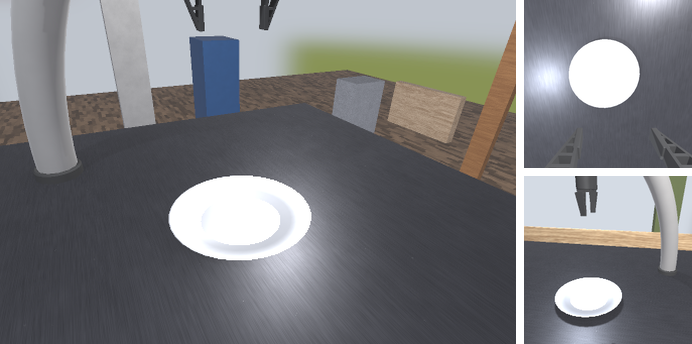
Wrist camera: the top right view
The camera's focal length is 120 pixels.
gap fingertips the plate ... 29.7 centimeters.
